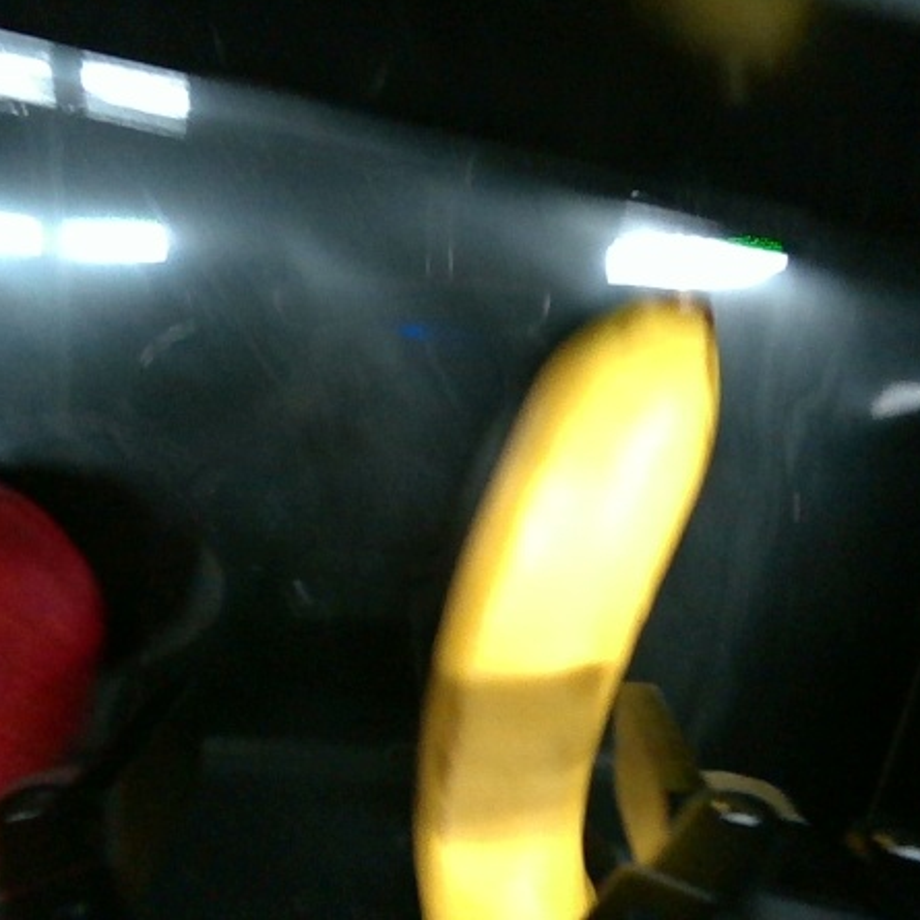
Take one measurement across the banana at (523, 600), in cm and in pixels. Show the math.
True span ~ 3.8 cm
Edges: (452, 581), (640, 631)
Span in the image = sqrt((640 - 452)**2 + (631 - 581)**2) = 195 px
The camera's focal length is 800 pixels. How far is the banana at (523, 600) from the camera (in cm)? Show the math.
Depth = focal length * true span / span in the image = 800 * 3.8 / 195 = 15.6 cm
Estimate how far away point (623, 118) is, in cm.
15.3
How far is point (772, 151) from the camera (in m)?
0.154
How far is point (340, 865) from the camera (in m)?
0.203
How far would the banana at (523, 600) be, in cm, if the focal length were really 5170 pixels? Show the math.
Depth = focal length * true span / span in the image = 5170 * 3.8 / 195 = 100.7 cm
